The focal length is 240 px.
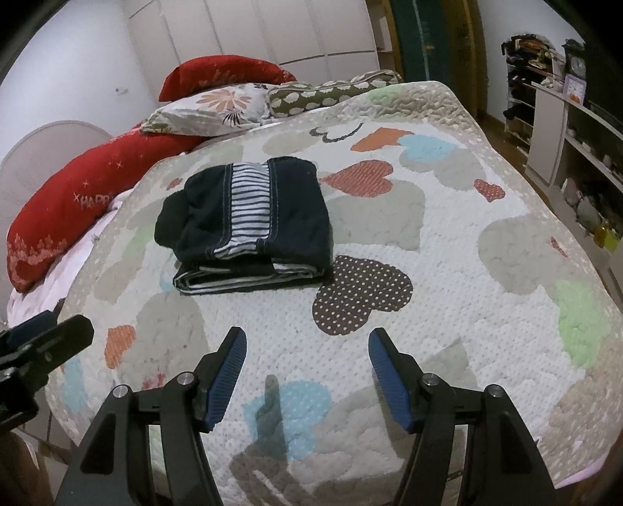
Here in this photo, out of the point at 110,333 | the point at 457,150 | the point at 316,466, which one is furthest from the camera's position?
the point at 457,150

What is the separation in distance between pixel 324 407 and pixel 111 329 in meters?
0.259

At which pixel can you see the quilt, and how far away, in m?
[448, 264], 0.173 m

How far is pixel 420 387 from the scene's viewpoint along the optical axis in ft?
0.229

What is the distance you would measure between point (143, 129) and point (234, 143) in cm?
38.4

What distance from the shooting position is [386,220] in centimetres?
22.1

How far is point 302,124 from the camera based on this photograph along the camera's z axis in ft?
1.616

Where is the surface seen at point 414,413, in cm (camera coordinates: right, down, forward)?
(3.4, 4.7, 6.1)

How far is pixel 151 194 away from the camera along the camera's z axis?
461mm

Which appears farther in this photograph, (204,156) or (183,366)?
(204,156)

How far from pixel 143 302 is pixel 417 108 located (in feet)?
1.892

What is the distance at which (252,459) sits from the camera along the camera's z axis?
0.113m

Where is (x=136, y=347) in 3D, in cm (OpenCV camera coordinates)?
(-17.0, 8.0, 18.5)

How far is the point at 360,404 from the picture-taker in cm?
12.3

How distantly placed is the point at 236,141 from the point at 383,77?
45.1 centimetres

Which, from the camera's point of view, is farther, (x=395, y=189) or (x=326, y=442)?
(x=395, y=189)

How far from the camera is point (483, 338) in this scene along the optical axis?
0.126 meters

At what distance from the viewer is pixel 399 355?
90 mm
